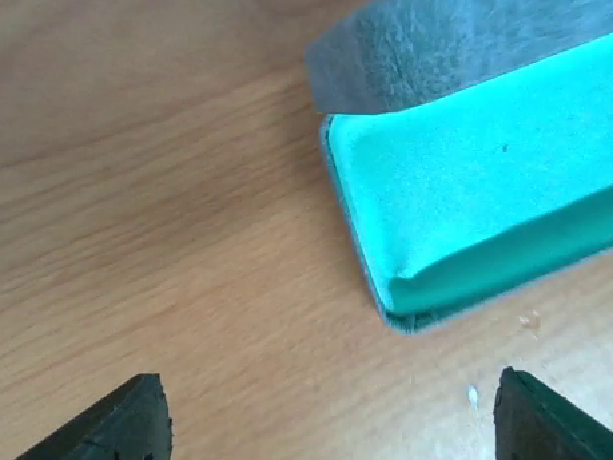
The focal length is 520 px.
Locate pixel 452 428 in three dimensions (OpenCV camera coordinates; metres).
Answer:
(0.046, 0.063, 0.166)

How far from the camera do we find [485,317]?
16.4cm

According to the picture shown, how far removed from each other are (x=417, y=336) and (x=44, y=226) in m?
0.115

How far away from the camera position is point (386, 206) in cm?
15.7

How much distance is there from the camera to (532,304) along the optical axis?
165mm

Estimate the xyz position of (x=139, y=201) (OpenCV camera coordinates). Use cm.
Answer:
(-4.8, -0.8, 15.2)

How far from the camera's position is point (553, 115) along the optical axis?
160mm

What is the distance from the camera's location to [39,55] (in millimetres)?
146

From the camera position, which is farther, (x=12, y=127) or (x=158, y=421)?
(x=12, y=127)

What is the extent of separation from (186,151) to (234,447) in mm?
90

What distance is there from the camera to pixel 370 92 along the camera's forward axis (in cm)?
8.1

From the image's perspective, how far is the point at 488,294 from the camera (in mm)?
149

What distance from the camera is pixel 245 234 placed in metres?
0.155

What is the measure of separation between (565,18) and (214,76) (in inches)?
3.96

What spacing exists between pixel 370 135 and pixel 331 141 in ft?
0.061

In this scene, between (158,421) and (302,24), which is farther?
(302,24)

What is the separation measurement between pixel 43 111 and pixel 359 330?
0.366 ft

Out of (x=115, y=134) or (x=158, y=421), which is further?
(x=115, y=134)

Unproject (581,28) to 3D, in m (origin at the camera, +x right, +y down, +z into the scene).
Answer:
(0.042, -0.030, 0.076)

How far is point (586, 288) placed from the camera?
166 millimetres

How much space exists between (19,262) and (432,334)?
124 millimetres
